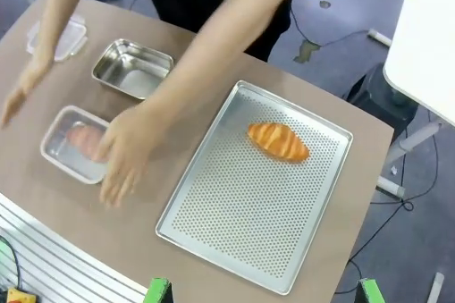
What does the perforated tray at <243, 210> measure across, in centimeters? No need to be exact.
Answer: 30
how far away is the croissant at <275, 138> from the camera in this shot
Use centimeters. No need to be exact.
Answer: 68
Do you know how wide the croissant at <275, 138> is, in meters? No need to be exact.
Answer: 0.07
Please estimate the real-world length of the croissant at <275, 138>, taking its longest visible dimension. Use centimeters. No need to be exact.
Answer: 13
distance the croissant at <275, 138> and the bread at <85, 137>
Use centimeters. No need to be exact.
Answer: 42
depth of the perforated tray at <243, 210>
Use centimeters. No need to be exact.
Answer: 69
